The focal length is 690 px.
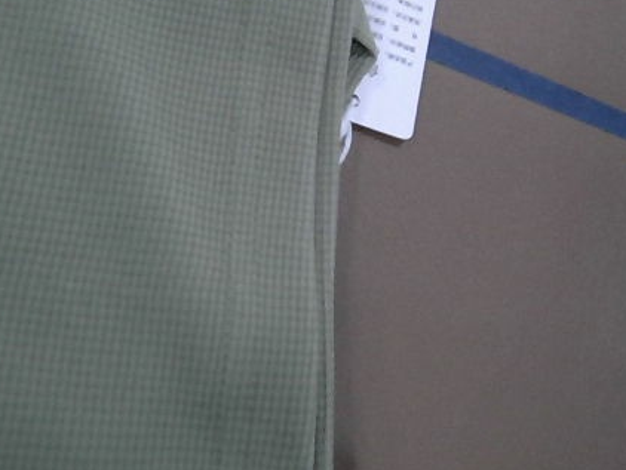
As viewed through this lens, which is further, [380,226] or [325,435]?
[380,226]

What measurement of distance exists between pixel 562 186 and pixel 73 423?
6.35 inches

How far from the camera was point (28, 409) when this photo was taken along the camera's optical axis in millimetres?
144

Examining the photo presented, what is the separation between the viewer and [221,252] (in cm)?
16.5

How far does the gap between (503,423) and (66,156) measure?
0.139 meters

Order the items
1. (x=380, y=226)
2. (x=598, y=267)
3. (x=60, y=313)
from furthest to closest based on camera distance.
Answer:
(x=598, y=267) > (x=380, y=226) > (x=60, y=313)

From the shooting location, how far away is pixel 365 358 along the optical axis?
184mm

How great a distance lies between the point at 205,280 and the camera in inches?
6.37

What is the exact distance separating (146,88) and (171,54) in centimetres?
1.2

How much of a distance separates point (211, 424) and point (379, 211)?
7.3 centimetres

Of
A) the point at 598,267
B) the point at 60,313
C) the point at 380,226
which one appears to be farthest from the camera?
the point at 598,267

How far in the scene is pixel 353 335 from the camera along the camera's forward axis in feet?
0.602

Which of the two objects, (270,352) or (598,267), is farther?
(598,267)

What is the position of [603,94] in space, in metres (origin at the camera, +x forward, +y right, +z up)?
(0.235, 0.100, 0.049)

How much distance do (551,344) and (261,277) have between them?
3.85 inches

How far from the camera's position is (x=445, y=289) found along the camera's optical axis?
197 millimetres

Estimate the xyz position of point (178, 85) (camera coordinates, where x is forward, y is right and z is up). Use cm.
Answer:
(16.9, -3.3, 3.7)

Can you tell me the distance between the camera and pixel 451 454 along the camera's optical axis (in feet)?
0.624

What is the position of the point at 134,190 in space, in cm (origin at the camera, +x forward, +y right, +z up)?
(15.8, -4.1, 1.0)

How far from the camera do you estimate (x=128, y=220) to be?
15.7cm

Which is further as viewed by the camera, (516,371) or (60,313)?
(516,371)

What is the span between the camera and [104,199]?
156mm

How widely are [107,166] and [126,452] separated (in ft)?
0.208
